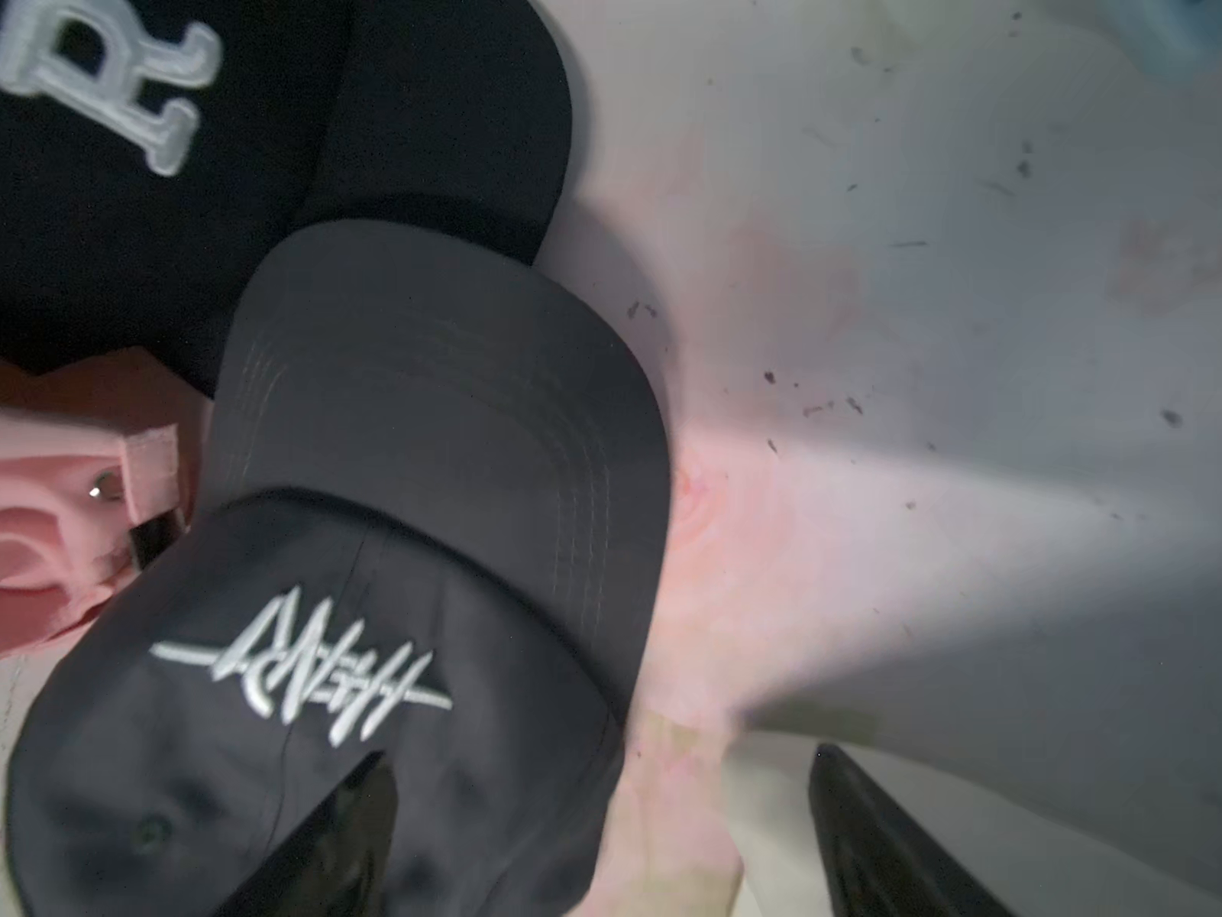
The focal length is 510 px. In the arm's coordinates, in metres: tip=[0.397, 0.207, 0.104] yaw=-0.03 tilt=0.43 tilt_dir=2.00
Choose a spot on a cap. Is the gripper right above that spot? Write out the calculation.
Cap: pixel (396, 600)
Where the gripper would land: (638, 622)
Error right in the image ≈ -0.064 m
Error up in the image ≈ 0.014 m
Image right, in the arm's axes = (cos(yaw), sin(yaw)) = (cos(-0.03), sin(-0.03)) = (1.000, -0.030)
Image up, in the arm's axes = (-sin(yaw), cos(yaw)) = (0.030, 1.000)
Move = error right × image right + error up × image up = -0.064 × (1.000, -0.030) + 0.014 × (0.030, 1.000) = (-0.064, 0.016) m
New position = tip + move = (0.397, 0.207) + (-0.064, 0.016) = (0.333, 0.223) m
Length of the move = √((-0.064)² + 0.016²) = 0.066 m
Lined up (within 0.02 m)? 0.066 ≥ 0.02, so no
